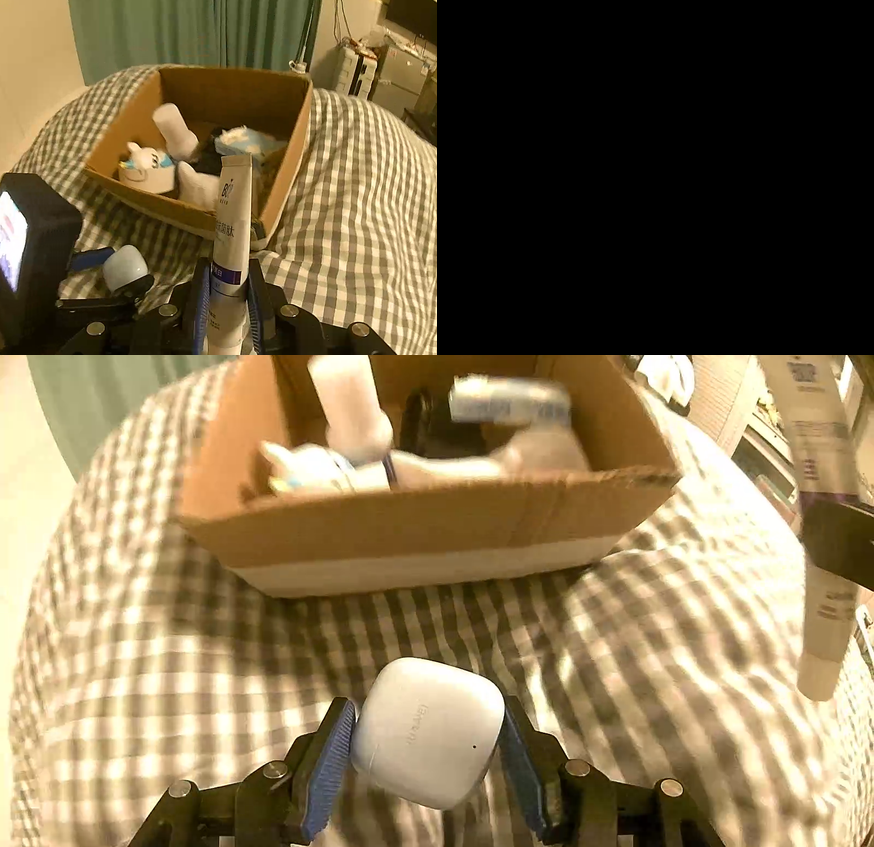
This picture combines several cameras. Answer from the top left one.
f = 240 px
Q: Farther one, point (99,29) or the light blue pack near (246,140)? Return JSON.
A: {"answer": "point (99,29)"}
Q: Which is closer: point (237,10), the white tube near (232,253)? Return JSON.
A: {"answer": "white tube near (232,253)"}
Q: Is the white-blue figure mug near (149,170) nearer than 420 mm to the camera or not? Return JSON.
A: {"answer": true}
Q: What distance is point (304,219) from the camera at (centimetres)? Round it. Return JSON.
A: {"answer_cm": 24}
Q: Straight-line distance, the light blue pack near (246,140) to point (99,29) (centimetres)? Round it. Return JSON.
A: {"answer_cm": 102}
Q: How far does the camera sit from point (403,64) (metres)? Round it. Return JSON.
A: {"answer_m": 1.19}
